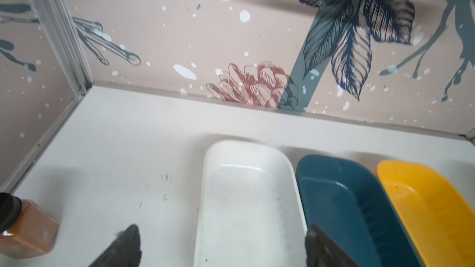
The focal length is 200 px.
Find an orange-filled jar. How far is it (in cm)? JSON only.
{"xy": [7, 224], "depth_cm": 21.0}
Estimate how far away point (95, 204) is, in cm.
32.5
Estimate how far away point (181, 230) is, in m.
0.320
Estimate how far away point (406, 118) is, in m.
0.608
